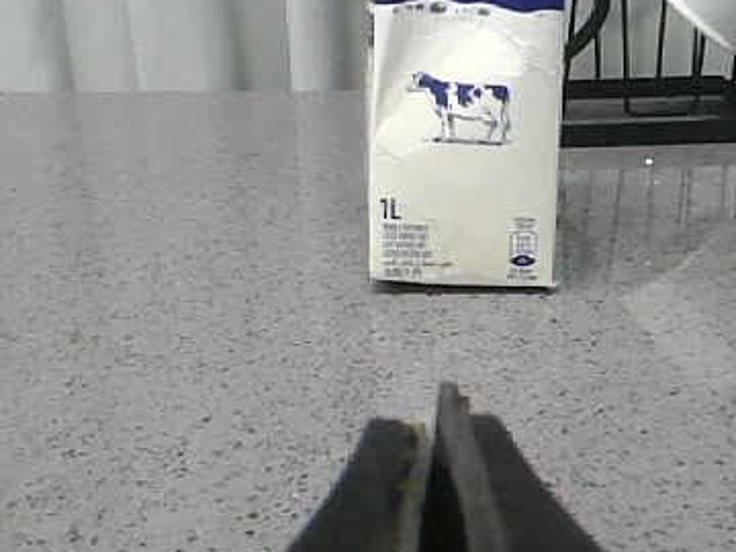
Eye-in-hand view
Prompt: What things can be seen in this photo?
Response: Carton, speckled countertop, black wire rack, gripper

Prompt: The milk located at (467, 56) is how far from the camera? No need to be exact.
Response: 14 inches

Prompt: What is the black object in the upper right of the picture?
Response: It is a black wire rack with upright bars.

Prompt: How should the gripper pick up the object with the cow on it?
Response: Grip its sides gently, keeping it upright

